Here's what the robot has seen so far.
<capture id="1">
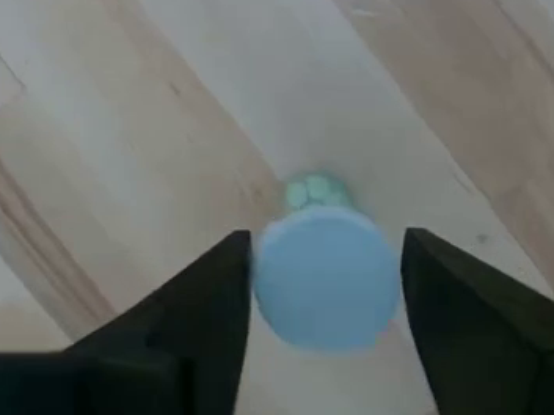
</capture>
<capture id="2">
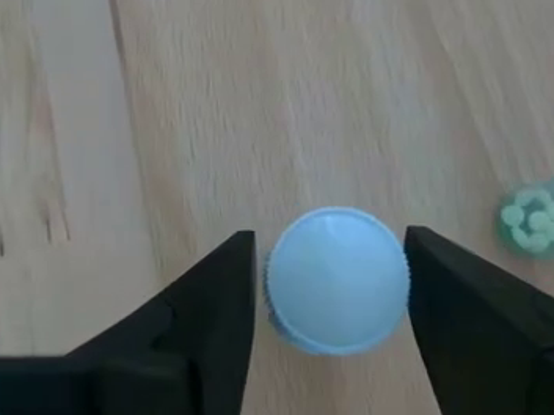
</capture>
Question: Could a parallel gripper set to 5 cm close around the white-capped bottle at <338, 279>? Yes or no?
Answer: Yes.

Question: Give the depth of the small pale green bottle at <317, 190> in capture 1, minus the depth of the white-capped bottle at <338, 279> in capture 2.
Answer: 6.1 cm.

